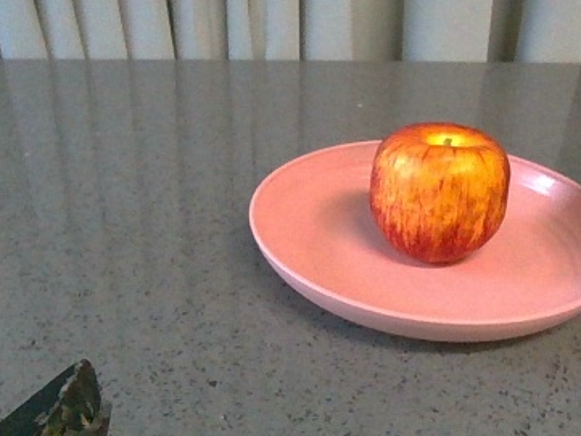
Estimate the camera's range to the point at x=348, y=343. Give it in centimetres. 28.2
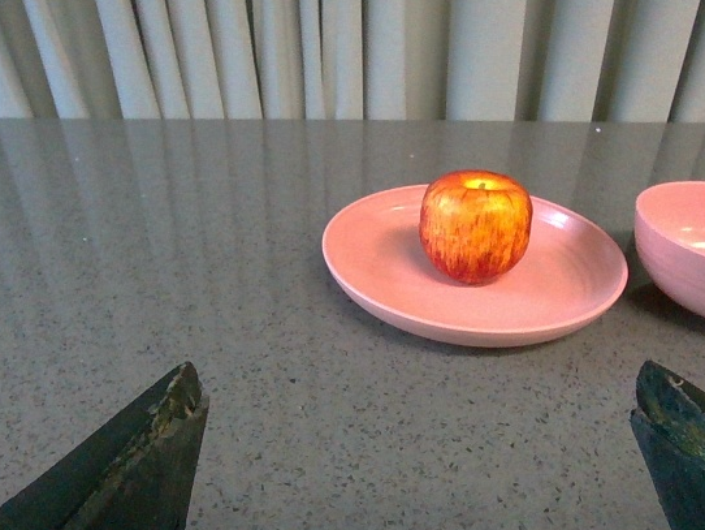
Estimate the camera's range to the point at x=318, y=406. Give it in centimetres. 24.8
